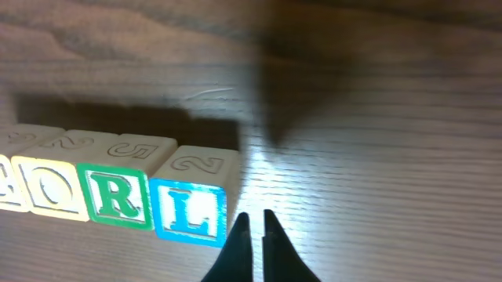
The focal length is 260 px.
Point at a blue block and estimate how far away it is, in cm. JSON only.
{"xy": [189, 204], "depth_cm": 9.6}
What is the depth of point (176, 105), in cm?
11.5
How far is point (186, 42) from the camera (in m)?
0.103
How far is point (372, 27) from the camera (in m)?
0.091
